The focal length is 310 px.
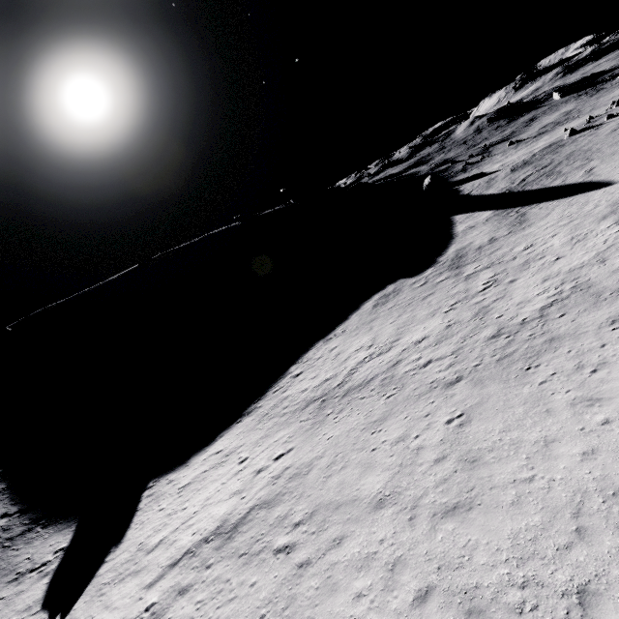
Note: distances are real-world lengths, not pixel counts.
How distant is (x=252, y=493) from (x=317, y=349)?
48.8ft

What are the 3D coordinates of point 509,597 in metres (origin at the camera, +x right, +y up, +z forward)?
(4.34, -6.25, 6.72)

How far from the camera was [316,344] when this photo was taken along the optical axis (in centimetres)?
3006

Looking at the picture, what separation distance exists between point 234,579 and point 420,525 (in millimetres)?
7276

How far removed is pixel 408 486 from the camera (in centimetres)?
1070

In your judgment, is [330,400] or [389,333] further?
[389,333]

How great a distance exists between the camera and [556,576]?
6621mm

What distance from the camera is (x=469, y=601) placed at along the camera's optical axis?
7.01 metres

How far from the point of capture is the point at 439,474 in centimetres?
1043

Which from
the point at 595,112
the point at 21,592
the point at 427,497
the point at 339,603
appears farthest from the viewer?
the point at 595,112

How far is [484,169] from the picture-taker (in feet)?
206

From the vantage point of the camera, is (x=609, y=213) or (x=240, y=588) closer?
(x=240, y=588)

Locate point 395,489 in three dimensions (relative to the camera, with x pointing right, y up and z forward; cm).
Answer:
(301, -633, 1087)

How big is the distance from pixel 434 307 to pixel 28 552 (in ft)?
110

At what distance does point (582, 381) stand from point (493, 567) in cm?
715

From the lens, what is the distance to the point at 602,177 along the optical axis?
2912cm

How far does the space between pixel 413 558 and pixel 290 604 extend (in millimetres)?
4023

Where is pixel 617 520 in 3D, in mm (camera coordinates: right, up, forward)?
(6901, -4734, 6934)

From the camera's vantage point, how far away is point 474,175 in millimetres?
59406

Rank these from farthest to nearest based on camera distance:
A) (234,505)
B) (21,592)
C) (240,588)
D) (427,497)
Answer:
(21,592), (234,505), (240,588), (427,497)

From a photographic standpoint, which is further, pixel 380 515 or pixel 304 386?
pixel 304 386

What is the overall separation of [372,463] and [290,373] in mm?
15663

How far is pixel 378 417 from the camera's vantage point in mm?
15188
